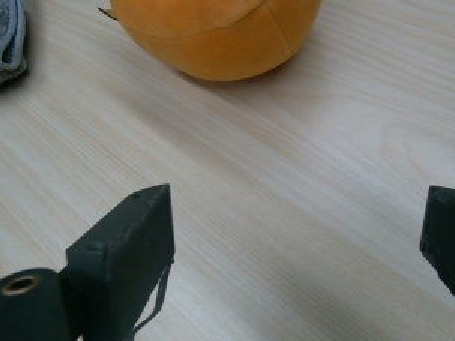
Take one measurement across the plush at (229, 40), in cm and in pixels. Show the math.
Physical size ≈ 9.7 cm
Edge pixels: (134, 40), (305, 40)
Size in the image = 305 − 134 = 171 px
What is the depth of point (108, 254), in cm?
6.3
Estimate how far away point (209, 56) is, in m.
0.169
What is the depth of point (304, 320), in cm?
15.4
